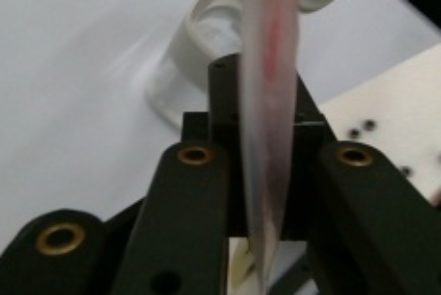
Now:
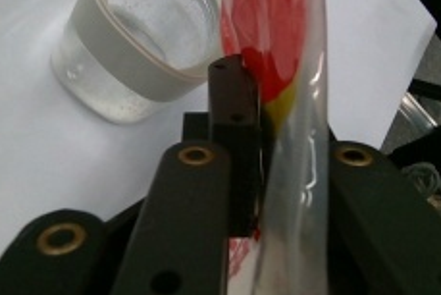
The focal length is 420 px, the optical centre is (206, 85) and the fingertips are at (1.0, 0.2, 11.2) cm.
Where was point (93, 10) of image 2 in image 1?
[188, 41]
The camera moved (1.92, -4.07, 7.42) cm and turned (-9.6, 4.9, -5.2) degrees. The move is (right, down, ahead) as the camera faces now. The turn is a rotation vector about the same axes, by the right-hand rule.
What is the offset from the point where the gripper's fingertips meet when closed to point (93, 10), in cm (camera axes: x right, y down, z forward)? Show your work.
Same point in image 1: (188, 41)
Lens distortion: small
With the camera's turn undone = (188, 41) rotated by (9.6, -4.9, 5.2) degrees = (158, -36)
Parallax in x = 158 - 93 = 65 px
Pixels from centre = 158 - 206 = -48 px
Depth = (focal length × move right - pixels from centre × move ahead) / parallax = (420 × 1.92 - (-48) × 7.42) / 65 = (806.4 - (-356.16)) / 65 = 1162.56 / 65 = 17.9 cm
Right of the camera = (x - centre x) × depth / focal length = (93 - 206) × 17.9 / 420 = -4.8 cm
Down from the camera = (y - centre y) × depth / focal length = (10 - 85) × 17.9 / 420 = -3.2 cm
Offset = (right, down, depth) - fingertips = (-4.8, -3.2, 17.9) - (1.0, 0.2, 11.2) = (-5.8, -3.4, 6.7) cm
Between the fingers? no
